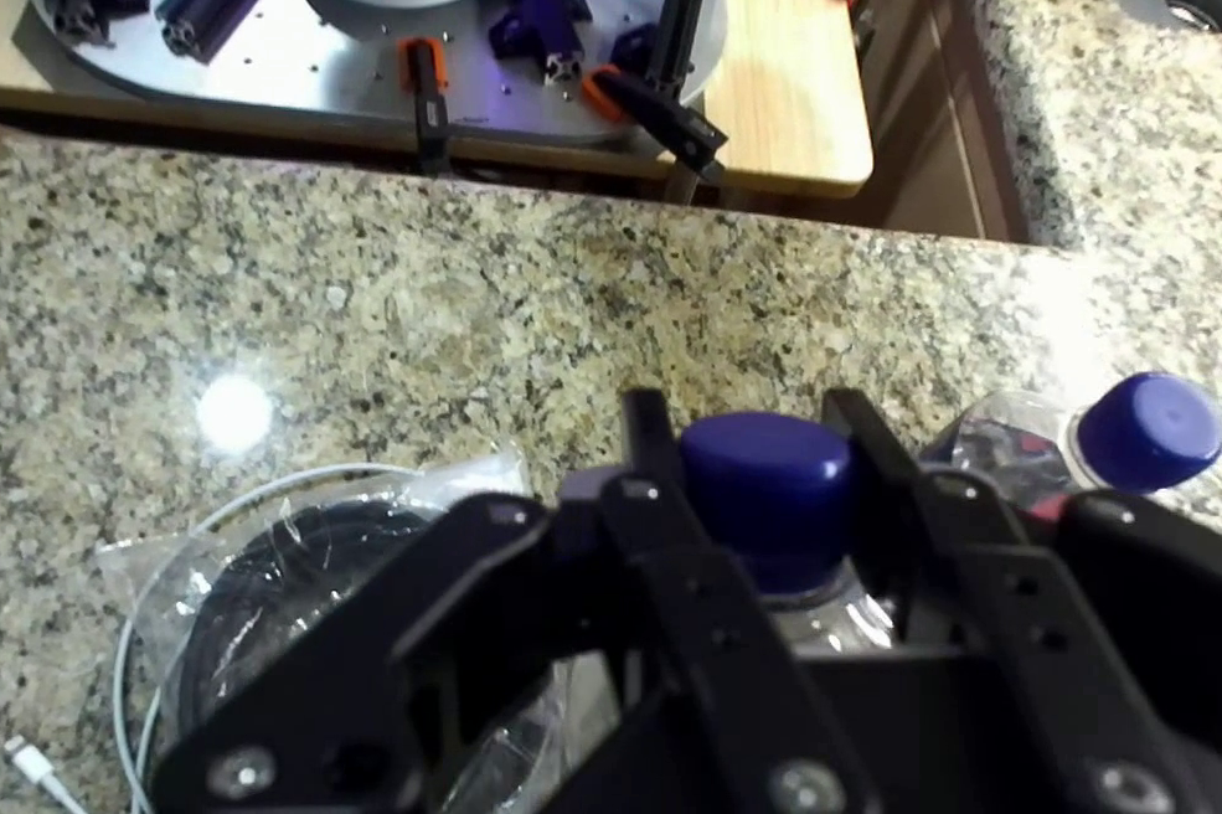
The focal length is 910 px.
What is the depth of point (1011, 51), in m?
0.60
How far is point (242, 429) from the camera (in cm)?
39.6
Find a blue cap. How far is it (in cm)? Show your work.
Location: (1153, 424)
Edges: (1097, 474), (1205, 393)
Span in the image = √((1205 − 1097)² + (474 − 393)²) = 135 px
Actual span ≈ 3.5 cm
Distance from the camera = focal length × actual span / span in the image = 910 × 3.5 / 135 = 23.6 cm
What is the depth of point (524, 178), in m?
0.60
